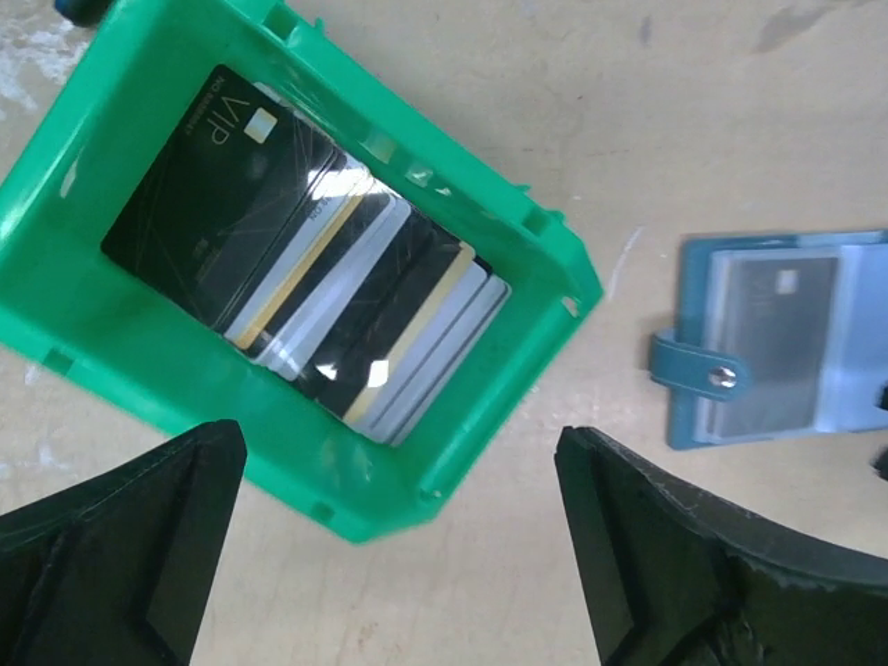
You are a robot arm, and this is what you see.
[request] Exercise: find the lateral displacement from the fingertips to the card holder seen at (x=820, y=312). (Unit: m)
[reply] 0.193 metres right
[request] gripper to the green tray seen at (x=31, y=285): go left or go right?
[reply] left
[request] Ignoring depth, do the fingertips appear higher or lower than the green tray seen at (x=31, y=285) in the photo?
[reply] lower
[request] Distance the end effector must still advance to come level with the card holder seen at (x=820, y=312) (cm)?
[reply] approx. 11.4 centimetres
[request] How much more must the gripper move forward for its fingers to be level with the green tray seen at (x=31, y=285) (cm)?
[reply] approx. 4.7 centimetres
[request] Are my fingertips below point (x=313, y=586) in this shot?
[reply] no
